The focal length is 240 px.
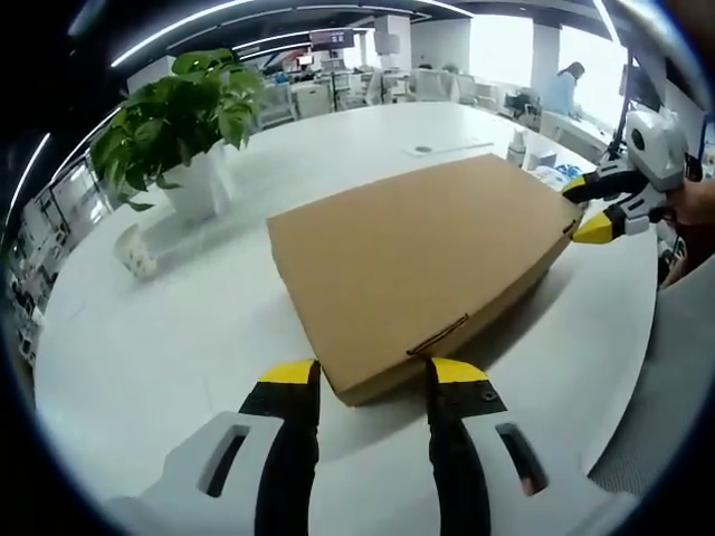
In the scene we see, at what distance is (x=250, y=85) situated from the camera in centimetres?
31.8

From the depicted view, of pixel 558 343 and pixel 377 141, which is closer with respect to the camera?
pixel 558 343

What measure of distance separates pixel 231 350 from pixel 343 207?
0.598ft

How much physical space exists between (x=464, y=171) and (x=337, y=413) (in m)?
0.26

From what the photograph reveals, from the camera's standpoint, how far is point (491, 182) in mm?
211

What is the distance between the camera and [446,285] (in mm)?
131

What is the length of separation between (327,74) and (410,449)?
3.61 meters

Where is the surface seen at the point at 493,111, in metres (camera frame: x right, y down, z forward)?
(2.090, -2.460, 2.963)

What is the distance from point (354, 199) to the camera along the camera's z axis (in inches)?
7.74

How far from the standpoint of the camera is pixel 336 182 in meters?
0.41

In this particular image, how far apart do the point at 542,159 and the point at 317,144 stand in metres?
0.55

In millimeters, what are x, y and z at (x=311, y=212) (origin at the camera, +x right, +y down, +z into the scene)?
(-46, -38, 188)

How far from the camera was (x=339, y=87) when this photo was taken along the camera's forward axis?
278.1cm

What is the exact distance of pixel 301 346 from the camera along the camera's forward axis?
0.21 metres

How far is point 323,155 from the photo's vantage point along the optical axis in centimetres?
50.6

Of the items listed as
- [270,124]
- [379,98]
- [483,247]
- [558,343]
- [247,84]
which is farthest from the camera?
[379,98]

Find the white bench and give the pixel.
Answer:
[168, 324]

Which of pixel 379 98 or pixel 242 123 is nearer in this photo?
pixel 242 123

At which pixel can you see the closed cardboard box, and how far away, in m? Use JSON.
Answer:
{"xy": [419, 262], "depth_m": 0.144}
